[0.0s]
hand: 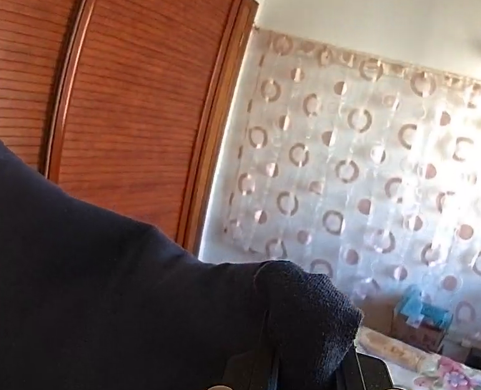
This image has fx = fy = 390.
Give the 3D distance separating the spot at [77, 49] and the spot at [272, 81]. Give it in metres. 1.67
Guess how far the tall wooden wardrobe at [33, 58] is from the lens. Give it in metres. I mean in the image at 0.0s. 0.90
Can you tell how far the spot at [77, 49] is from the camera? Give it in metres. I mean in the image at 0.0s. 0.98
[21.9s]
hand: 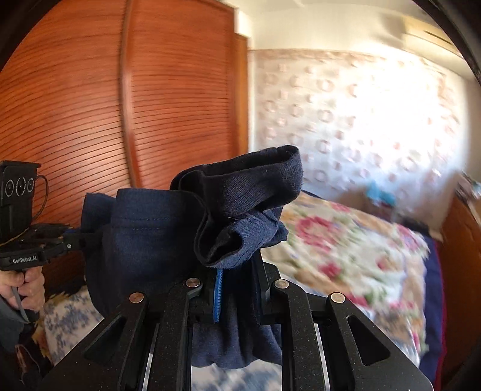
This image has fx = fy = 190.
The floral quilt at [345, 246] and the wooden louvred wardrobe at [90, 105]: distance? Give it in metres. 1.37
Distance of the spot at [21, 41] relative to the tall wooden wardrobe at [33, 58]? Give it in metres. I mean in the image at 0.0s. 0.07
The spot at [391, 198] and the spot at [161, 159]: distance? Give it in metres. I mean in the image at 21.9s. 1.90
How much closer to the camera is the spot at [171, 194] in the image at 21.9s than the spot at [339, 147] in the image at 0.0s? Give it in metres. 2.14
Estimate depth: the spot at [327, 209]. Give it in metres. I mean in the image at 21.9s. 1.12
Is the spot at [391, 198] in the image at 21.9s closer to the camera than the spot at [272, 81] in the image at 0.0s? Yep
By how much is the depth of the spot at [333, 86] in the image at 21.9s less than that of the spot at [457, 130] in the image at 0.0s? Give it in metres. 0.53
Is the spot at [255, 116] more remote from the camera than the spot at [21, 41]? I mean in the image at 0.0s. Yep
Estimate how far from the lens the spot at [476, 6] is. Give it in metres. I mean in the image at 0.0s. 1.79
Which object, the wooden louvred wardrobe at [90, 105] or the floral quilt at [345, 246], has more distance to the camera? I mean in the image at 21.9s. floral quilt
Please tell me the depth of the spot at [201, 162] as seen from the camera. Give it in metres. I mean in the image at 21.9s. 1.09
